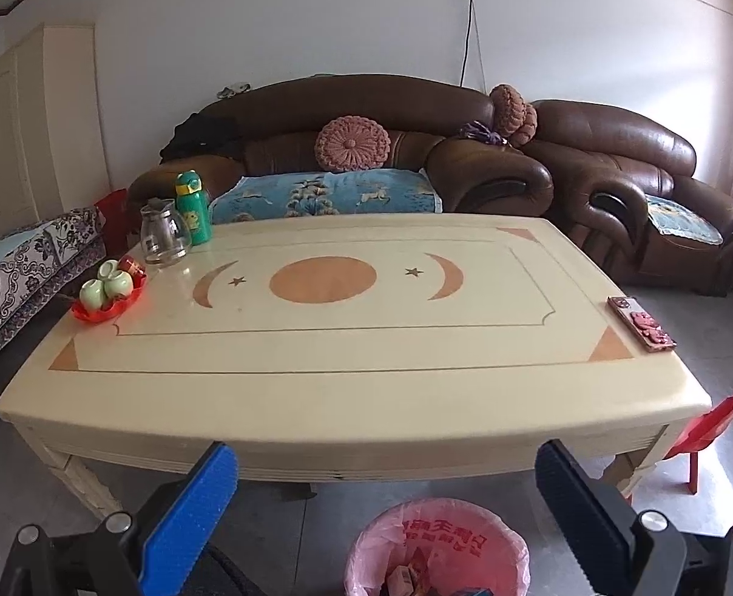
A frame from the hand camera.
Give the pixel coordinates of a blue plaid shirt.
not in the image
Identify the one closer to the camera: point column 304, row 273 or point column 584, row 435.
point column 584, row 435
distance from the pink-lined bin @ column 502, row 537 to point column 122, row 101? A rough figure will do. Don't use digits.
three thousand fifty millimetres
I want to know how far point column 168, row 127 is from the camera. A rough figure will do. Don't use digits.
two thousand eighty millimetres
